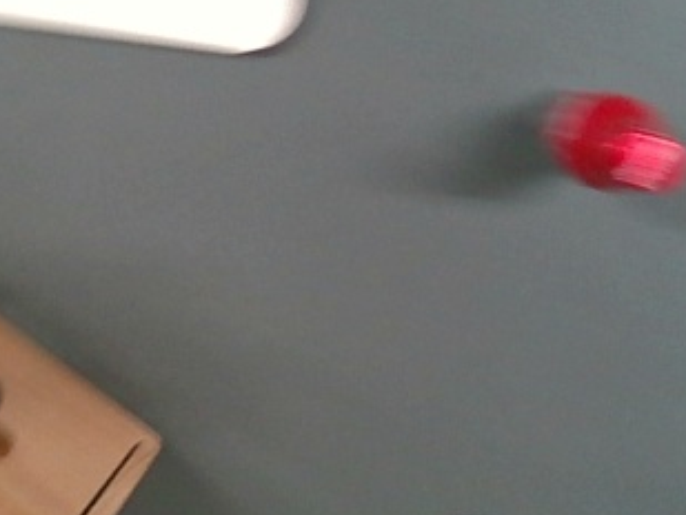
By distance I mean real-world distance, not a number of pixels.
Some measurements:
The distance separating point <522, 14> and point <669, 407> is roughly 28.7 centimetres.
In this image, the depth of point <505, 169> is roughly 58.9 centimetres.
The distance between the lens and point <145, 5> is 57.8 centimetres.
